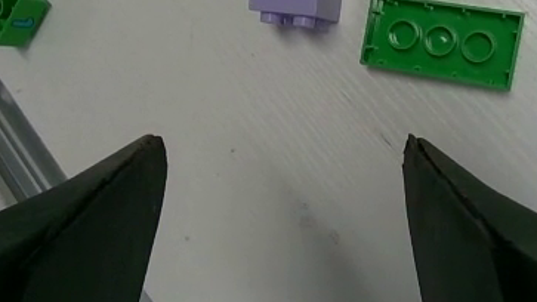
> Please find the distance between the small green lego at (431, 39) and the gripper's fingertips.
119 mm
